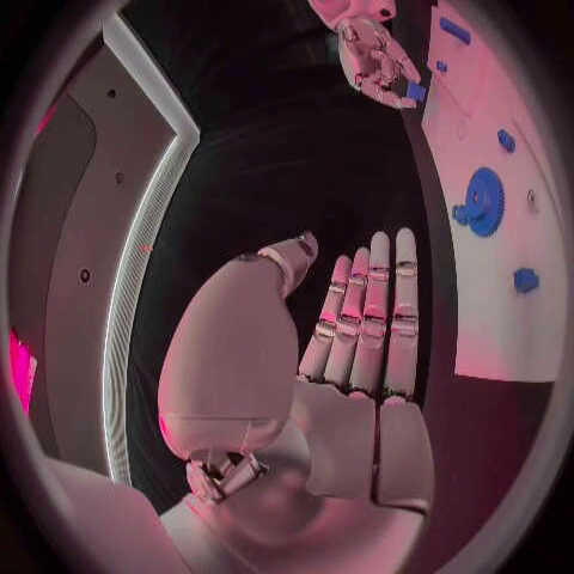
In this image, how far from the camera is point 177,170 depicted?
3.512 feet

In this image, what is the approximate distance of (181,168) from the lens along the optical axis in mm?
1090

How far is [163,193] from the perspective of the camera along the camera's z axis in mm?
1006

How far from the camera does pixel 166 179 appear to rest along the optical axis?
1.012 m
